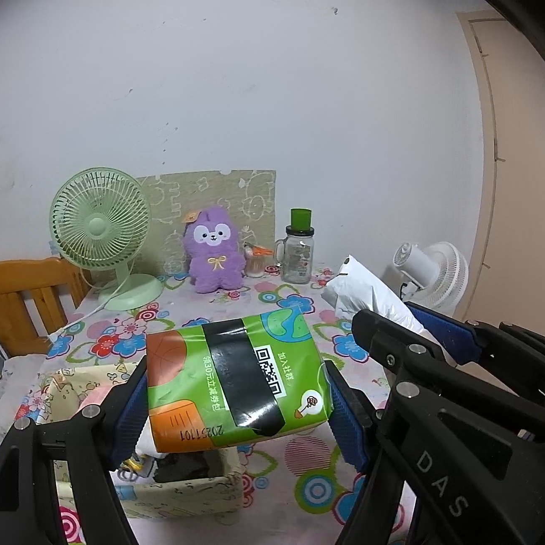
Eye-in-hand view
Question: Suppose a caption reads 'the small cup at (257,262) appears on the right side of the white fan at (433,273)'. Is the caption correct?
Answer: No.

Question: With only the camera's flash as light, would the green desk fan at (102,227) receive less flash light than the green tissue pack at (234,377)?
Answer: Yes.

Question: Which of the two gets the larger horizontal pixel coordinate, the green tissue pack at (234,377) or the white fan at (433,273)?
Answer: The white fan.

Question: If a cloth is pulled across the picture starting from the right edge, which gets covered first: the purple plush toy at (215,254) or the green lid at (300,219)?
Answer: The green lid.

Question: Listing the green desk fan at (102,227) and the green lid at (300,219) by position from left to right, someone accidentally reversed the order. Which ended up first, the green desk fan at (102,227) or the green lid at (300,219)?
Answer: The green lid.

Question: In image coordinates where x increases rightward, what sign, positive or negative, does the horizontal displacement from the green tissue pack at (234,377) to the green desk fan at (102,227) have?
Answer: Negative.

